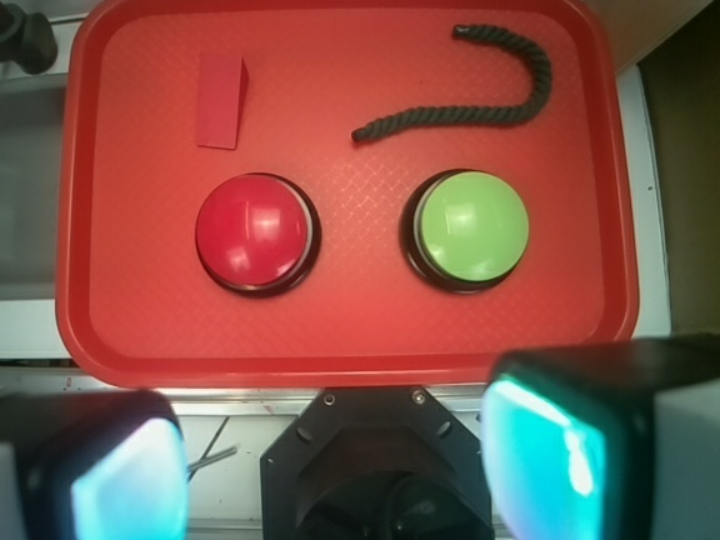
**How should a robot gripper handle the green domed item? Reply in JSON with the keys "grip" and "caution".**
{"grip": "Hold it by the dark base, from opposite sides", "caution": "Avoid pushing down on the green dome, as that may press it"}

**What's the range from the camera to the red button at (256, 230)?**
about 0.269 metres

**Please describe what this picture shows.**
A red tray holds a red push button, a green push button, a red wedge-shaped block and a dark piece of rope, with a gripper's two glowing fingers at the bottom of the view.

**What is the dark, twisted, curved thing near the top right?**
It is a short piece of rope.

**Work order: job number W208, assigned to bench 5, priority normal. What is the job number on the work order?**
The job number is W208.

